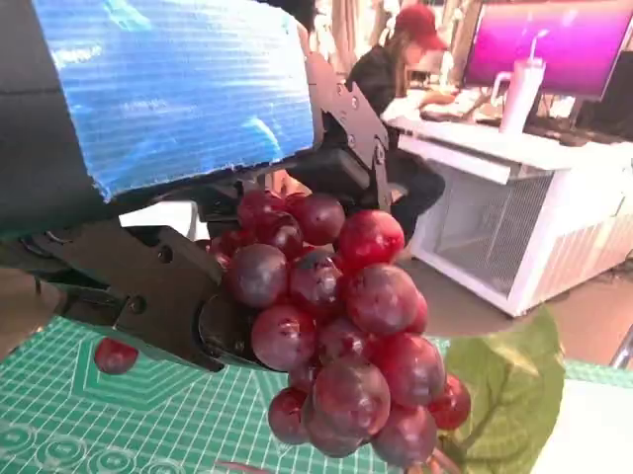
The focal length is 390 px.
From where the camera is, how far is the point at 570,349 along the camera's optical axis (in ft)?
4.833

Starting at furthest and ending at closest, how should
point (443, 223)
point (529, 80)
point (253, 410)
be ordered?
point (443, 223)
point (529, 80)
point (253, 410)

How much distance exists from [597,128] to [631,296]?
89.4 cm

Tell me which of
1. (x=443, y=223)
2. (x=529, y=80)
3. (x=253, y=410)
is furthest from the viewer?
(x=443, y=223)

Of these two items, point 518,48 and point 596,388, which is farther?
point 518,48

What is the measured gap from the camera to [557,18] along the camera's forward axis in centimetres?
149.8

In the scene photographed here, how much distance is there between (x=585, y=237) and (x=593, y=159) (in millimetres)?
477

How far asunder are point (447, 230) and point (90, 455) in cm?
182.3

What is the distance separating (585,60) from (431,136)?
0.617 metres

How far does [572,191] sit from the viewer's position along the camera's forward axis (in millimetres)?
1437

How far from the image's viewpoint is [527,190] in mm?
1527

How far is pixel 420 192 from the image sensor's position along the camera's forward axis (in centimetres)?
180.7

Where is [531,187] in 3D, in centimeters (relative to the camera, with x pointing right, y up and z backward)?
(84.8, 20.6, -151.0)

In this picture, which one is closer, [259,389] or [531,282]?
[259,389]

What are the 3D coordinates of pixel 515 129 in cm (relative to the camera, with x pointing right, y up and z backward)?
(72.0, 39.4, -138.2)

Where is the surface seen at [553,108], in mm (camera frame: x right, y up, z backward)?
(1094, 604, -1764)

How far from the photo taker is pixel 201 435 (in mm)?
248

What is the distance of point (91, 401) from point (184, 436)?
7.2 centimetres

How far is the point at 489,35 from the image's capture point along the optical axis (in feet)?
5.698

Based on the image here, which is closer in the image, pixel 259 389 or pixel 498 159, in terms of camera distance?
pixel 259 389

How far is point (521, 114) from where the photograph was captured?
1355mm

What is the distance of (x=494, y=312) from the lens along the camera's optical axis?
1.643 meters

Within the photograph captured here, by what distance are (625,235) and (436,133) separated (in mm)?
1270
